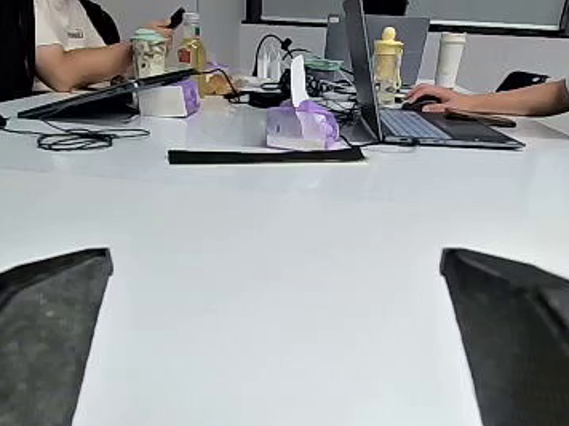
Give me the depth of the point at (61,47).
1160 millimetres
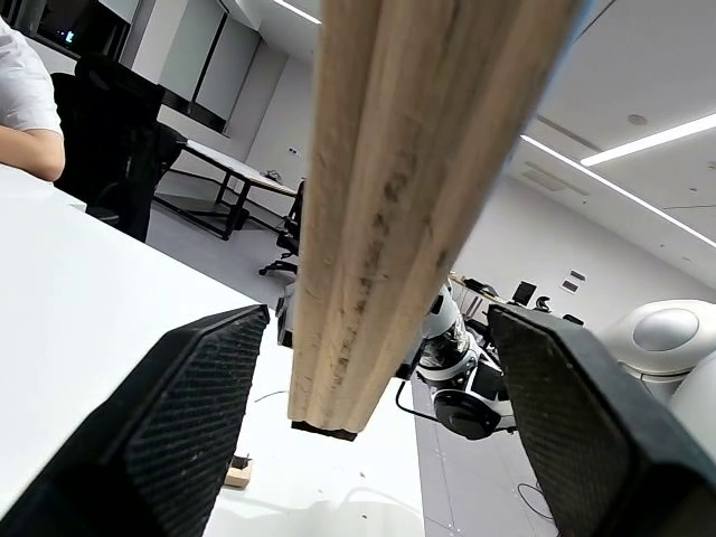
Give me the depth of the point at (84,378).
333 millimetres
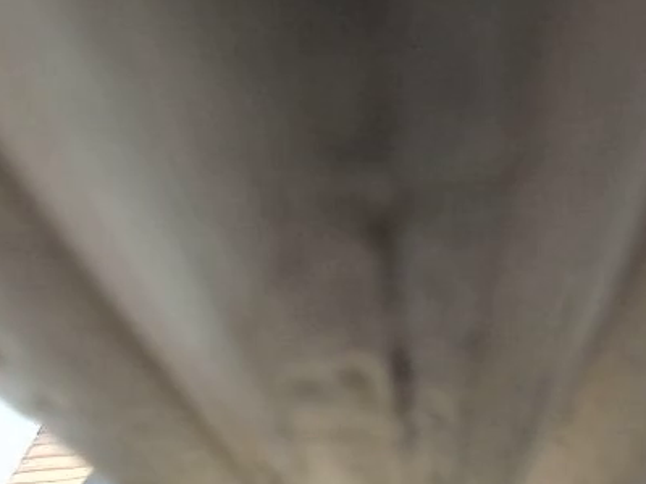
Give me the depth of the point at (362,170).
43 millimetres
